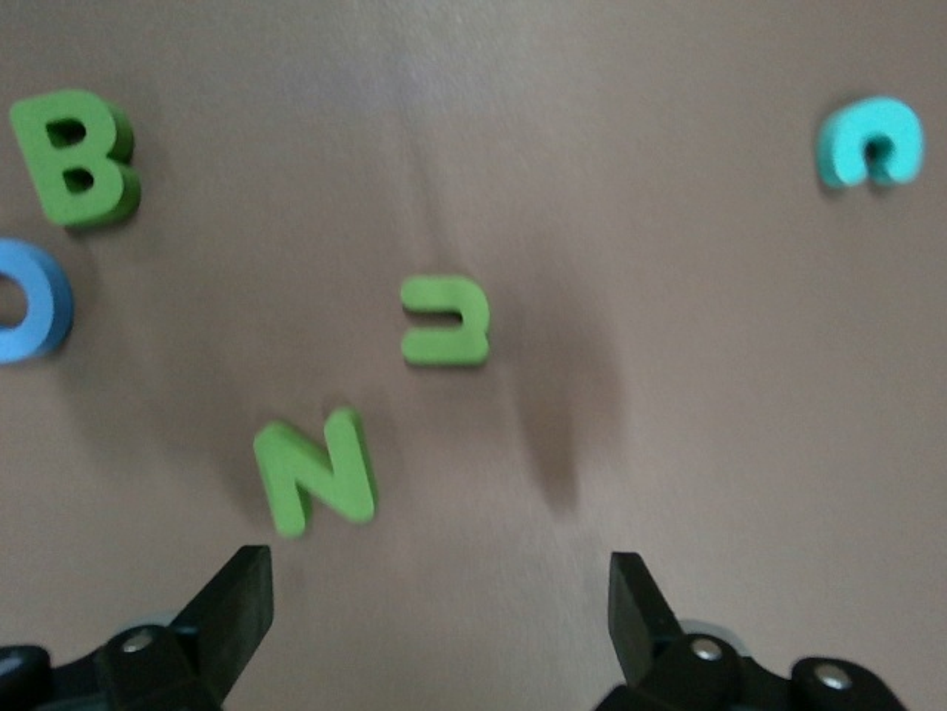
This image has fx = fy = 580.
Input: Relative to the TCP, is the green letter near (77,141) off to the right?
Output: no
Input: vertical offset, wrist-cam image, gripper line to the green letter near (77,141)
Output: Jog 122 mm up.
